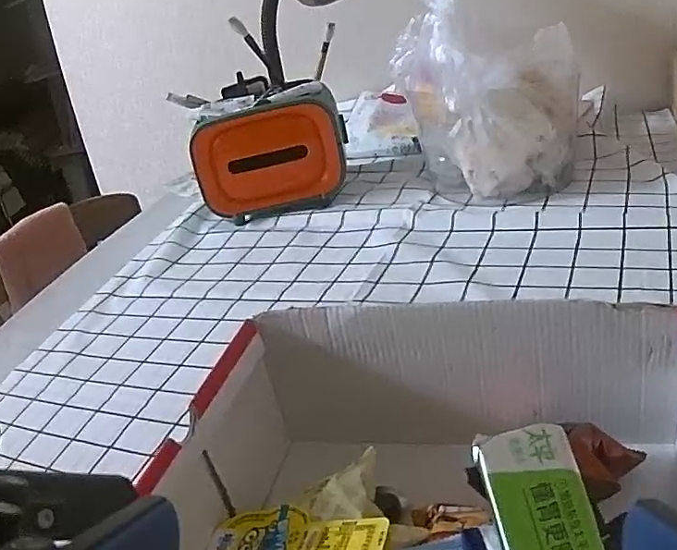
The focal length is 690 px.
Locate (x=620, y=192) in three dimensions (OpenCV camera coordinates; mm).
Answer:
(326, -101, 755)

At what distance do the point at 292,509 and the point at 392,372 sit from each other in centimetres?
11.8

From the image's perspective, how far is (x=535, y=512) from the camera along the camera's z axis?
0.290 metres

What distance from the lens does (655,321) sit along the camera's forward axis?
14.32 inches

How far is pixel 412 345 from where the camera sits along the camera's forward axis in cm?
42.8

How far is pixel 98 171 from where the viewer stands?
1568 millimetres

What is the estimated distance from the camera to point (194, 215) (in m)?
0.935

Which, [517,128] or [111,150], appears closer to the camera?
[517,128]

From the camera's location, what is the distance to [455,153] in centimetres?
79.4

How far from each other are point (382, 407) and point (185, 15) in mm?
1077

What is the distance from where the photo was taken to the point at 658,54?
0.989m

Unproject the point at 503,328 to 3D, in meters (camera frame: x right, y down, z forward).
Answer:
(0.098, 0.031, 0.403)

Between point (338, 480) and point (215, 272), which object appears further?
point (215, 272)

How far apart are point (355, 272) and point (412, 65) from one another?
0.818ft

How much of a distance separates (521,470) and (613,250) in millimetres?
393

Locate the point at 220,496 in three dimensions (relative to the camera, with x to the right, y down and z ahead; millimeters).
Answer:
(-73, 132, 396)

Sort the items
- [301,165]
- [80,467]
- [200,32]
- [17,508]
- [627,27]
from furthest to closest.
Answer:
1. [200,32]
2. [627,27]
3. [301,165]
4. [80,467]
5. [17,508]

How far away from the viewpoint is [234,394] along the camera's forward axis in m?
0.417

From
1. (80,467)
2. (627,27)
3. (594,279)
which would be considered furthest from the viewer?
(627,27)

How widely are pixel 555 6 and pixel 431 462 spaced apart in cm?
86.1

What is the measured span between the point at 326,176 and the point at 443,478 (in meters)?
0.512

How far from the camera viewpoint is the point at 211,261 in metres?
0.820

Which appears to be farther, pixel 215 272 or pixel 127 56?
pixel 127 56
